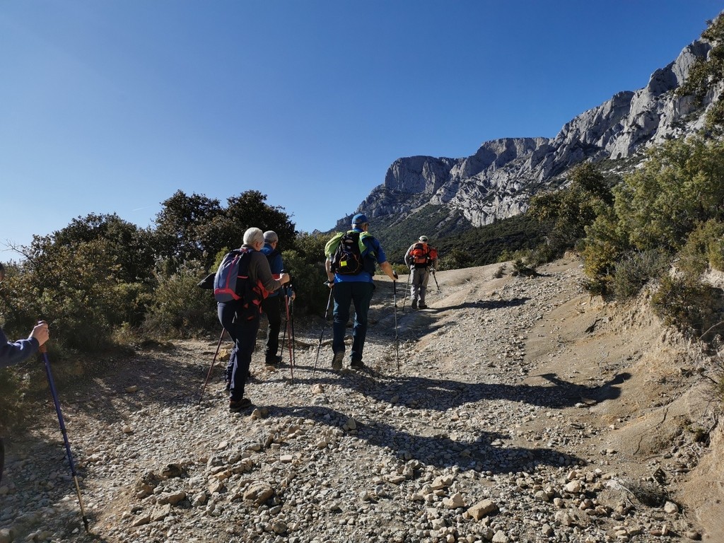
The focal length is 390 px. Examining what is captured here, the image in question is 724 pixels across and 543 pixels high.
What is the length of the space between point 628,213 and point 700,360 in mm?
6721

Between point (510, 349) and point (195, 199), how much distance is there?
19.2m

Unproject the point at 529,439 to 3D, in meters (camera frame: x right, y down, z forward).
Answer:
(1.86, 1.87, 4.30)

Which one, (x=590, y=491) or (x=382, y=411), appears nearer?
(x=590, y=491)

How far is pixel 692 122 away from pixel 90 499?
9087 centimetres

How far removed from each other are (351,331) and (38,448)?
6872 mm

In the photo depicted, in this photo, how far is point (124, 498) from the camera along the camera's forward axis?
12.0ft

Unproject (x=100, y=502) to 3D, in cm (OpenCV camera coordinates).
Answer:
(-246, 218, 365)

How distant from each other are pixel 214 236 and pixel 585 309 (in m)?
13.9

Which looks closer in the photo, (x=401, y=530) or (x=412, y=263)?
(x=401, y=530)

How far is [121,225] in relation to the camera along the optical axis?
2058cm

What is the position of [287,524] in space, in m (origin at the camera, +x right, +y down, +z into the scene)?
(-0.60, 2.02, 3.09)

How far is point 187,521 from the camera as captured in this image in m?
3.17

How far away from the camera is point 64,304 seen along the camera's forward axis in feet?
25.1

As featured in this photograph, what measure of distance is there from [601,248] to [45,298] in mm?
11158

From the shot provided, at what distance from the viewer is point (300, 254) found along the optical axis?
18.7 metres

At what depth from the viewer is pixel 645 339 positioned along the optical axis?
5.68 m

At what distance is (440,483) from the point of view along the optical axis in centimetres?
345

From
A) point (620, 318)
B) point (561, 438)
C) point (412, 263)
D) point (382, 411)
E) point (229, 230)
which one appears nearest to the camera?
point (561, 438)

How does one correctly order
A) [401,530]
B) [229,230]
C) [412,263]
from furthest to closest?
[229,230]
[412,263]
[401,530]

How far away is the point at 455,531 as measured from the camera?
2.92 meters

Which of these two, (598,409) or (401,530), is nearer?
(401,530)

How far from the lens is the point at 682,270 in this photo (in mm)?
5512
